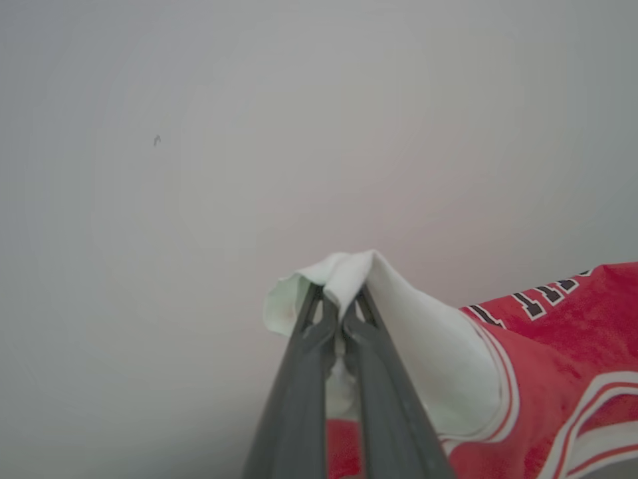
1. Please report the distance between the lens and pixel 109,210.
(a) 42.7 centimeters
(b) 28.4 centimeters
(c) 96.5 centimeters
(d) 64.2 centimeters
(b) 28.4 centimeters
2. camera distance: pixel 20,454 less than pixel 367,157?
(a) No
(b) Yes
(a) No
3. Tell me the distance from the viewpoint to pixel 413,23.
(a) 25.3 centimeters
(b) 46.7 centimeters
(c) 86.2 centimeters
(a) 25.3 centimeters
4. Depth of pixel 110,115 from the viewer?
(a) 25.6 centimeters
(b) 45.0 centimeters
(a) 25.6 centimeters
